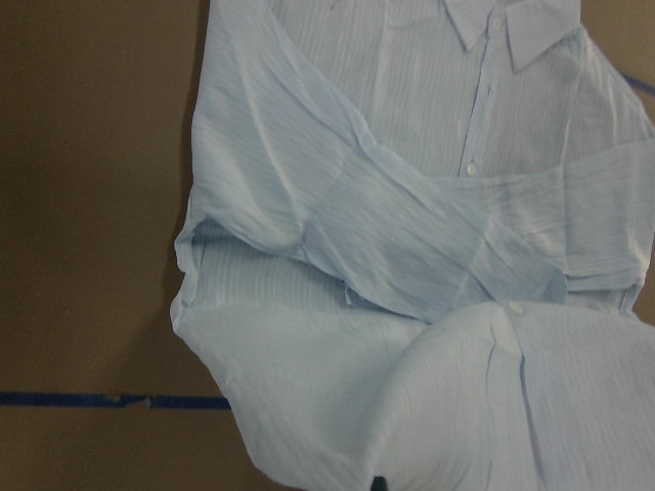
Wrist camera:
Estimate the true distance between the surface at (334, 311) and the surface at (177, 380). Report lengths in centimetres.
~14.6 cm

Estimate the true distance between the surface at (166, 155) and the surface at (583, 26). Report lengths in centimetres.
~48.5 cm

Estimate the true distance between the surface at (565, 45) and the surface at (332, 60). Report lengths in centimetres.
~28.5 cm

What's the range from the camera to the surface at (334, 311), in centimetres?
It's 43.7 cm away.

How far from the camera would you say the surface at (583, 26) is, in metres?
I'd estimate 0.539 m.

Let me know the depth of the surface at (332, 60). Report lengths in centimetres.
Estimated at 42.1 cm.

